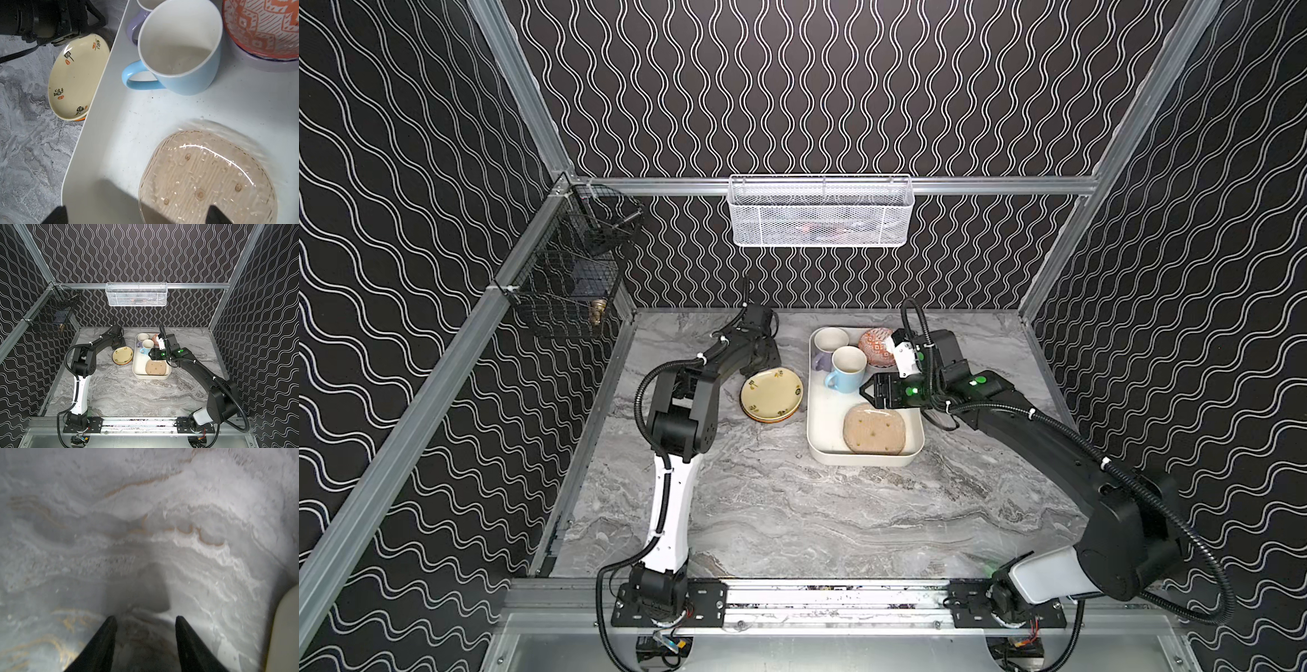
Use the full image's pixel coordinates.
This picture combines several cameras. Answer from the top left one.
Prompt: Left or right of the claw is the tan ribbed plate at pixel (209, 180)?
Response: right

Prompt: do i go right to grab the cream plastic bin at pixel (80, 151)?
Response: No.

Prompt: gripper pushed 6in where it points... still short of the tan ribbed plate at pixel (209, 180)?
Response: No.

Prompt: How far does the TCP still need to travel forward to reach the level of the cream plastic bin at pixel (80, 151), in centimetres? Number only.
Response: 14.0

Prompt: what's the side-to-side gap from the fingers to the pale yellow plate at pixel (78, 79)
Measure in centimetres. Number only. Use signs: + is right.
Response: -10.7

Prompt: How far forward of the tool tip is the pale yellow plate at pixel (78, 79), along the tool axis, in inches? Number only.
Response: 11.2

